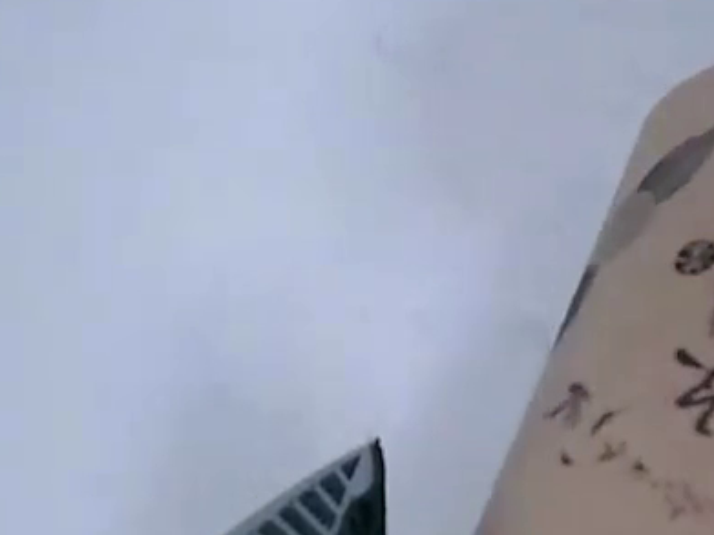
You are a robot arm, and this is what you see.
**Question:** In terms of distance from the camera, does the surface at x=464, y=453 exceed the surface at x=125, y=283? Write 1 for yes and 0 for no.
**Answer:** 0

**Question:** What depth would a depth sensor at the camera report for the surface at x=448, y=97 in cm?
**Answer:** About 19.8 centimeters

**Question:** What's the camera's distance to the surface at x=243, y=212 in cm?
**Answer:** About 22.2 centimeters

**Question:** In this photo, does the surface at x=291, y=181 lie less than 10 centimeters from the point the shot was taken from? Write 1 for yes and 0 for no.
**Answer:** 0

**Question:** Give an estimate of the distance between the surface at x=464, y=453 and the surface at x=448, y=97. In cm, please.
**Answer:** About 8.4 centimeters

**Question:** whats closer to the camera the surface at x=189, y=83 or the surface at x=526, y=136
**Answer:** The surface at x=526, y=136

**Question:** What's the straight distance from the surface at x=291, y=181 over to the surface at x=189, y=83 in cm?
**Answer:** About 5.2 centimeters

